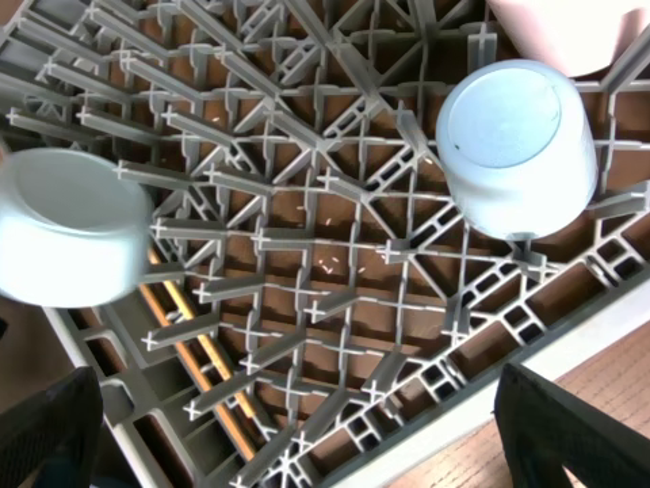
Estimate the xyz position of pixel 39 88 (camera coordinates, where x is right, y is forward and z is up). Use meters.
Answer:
(-0.272, 0.401, 0.148)

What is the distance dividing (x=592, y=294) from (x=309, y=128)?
217mm

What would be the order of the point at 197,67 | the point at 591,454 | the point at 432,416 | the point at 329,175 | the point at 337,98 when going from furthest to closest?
1. the point at 197,67
2. the point at 337,98
3. the point at 432,416
4. the point at 329,175
5. the point at 591,454

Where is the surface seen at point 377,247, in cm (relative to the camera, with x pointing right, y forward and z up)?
(3.6, 31.2, -0.2)

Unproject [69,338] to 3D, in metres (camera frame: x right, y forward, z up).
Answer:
(-0.178, 0.296, -0.066)

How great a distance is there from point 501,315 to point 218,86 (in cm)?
27.9

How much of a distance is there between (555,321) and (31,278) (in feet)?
1.079

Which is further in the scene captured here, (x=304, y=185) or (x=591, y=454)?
(x=304, y=185)

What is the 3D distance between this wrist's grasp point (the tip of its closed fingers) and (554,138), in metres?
0.147

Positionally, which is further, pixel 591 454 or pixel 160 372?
pixel 160 372

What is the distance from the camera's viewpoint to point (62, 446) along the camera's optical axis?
8.1 cm

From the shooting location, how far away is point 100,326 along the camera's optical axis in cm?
32.3

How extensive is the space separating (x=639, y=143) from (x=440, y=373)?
0.185m

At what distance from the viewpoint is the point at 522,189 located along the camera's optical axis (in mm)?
189

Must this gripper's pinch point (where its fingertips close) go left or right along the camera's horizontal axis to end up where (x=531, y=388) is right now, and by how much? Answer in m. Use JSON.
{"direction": "right", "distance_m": 0.042}

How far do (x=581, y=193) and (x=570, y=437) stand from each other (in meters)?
0.179

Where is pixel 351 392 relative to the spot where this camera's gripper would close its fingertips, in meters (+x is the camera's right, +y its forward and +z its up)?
(0.024, 0.227, -0.073)

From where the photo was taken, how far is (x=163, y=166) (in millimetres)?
381

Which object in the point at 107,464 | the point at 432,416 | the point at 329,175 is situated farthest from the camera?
the point at 107,464

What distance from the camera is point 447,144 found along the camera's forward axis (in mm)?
195

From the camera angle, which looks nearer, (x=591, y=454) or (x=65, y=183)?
(x=591, y=454)

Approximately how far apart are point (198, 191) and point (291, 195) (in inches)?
3.18

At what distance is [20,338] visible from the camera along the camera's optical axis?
0.444 m

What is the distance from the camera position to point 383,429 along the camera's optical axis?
1.031 ft

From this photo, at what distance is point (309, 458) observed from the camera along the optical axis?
1.114 feet

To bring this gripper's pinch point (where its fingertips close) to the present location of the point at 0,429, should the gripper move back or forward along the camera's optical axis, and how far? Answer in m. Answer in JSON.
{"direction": "back", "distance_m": 0.027}

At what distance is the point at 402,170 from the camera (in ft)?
1.002
